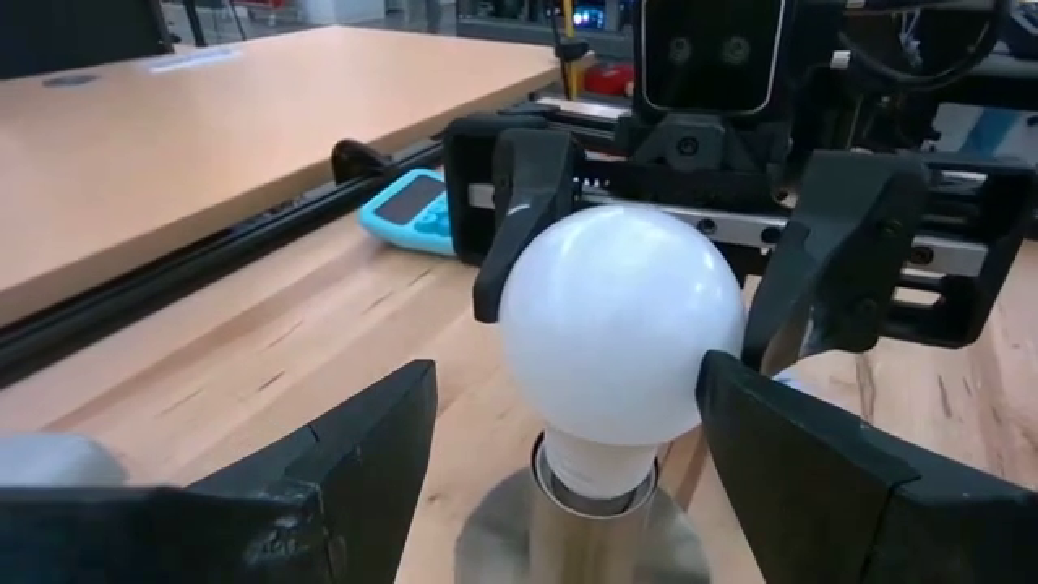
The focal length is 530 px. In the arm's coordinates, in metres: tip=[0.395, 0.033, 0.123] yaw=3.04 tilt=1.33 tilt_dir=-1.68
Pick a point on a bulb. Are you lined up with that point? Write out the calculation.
Bulb: pixel (621, 299)
Spot straight below the gripper: (569, 416)
Offset right in the image ≈ 0.012 m
Offset up in the image ≈ 0.013 m
Image right, in the arm's axes = (cos(yaw), sin(yaw)) = (cos(3.04), sin(3.04)) = (-0.995, 0.101)
Image up, in the arm's axes = (-sin(yaw), cos(yaw)) = (-0.101, -0.995)
Move = offset right × image right + offset up × image up = 0.012 × (-0.995, 0.101) + 0.013 × (-0.101, -0.995) = (-0.013, -0.012) m
New position = tip + move = (0.395, 0.033) + (-0.013, -0.012) = (0.382, 0.021) m
Length of the move = √((-0.013)² + (-0.012)²) = 0.018 m
Lined up (within 0.02 m)? 0.018 < 0.02, so yes
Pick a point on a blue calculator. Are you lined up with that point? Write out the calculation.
Blue calculator: pixel (406, 219)
Spot straight below the gripper: (569, 416)
Offset right in the image ≈ -0.101 m
Offset up in the image ≈ 0.299 m
Image right, in the arm's axes = (cos(yaw), sin(yaw)) = (cos(3.04), sin(3.04)) = (-0.995, 0.101)
Image up, in the arm's axes = (-sin(yaw), cos(yaw)) = (-0.101, -0.995)
Move = offset right × image right + offset up × image up = -0.101 × (-0.995, 0.101) + 0.299 × (-0.101, -0.995) = (0.070, -0.308) m
New position = tip + move = (0.395, 0.033) + (0.070, -0.308) = (0.465, -0.275) m
Length of the move = √(0.070² + (-0.308)²) = 0.316 m
Lined up (within 0.02 m)? 0.316 ≥ 0.02, so no
